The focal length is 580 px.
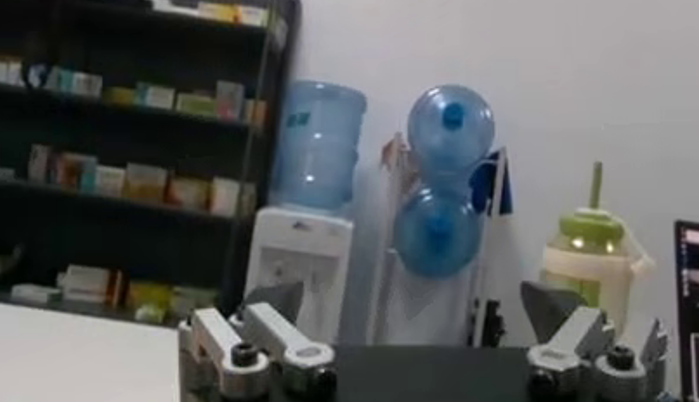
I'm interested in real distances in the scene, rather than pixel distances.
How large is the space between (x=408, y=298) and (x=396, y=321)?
0.090 meters

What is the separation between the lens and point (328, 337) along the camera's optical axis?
1748 millimetres

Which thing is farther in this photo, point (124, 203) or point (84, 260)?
point (84, 260)

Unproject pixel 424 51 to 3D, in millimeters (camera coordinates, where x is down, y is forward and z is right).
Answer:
(-539, 2023, 269)

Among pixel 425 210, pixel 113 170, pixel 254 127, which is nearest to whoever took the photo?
pixel 425 210

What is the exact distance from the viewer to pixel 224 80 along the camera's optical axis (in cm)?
204.4

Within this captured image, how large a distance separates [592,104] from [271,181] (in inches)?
46.45

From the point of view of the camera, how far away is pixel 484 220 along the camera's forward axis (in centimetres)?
170.9

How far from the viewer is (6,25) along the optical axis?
2.080 meters

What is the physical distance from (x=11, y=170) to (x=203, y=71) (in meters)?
0.768

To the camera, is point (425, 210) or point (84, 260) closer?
point (425, 210)

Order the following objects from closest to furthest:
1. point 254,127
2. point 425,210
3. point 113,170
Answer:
point 425,210
point 254,127
point 113,170

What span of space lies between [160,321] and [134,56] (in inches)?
36.38

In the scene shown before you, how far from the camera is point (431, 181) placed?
177.2cm

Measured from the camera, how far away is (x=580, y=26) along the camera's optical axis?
197.5cm

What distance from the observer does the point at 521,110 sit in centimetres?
201.1

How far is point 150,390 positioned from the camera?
1.961 ft

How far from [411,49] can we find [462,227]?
29.25 inches

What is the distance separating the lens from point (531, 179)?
79.66 inches

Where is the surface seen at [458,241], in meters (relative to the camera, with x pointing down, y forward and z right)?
(0.115, 1.628, 0.312)

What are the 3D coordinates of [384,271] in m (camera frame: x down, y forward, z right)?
(0.233, 1.944, 0.119)

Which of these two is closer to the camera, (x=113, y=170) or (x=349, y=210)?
(x=349, y=210)

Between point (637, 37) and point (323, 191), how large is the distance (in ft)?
4.117
